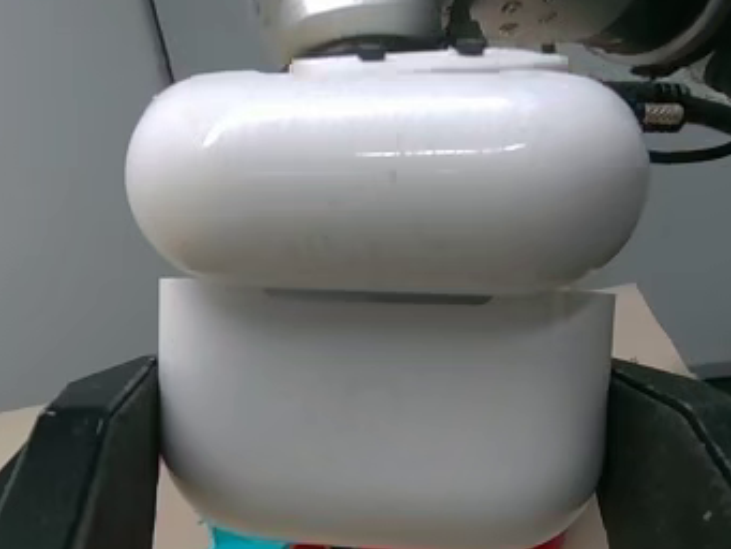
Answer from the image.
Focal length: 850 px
viewer distance to the spot at pixel (489, 146) ... 0.08 m
viewer distance to the spot at pixel (217, 142) ... 0.08 m
viewer distance to the spot at pixel (153, 174) ... 0.08 m
viewer distance to the spot at pixel (451, 545) ... 0.09 m
viewer distance to the spot at pixel (215, 479) ... 0.09 m
viewer distance to the spot at pixel (399, 314) ... 0.09 m
the spot at pixel (485, 168) range from camera ... 0.08 m
distance the spot at pixel (215, 479) to the spot at pixel (217, 142) ... 0.04 m
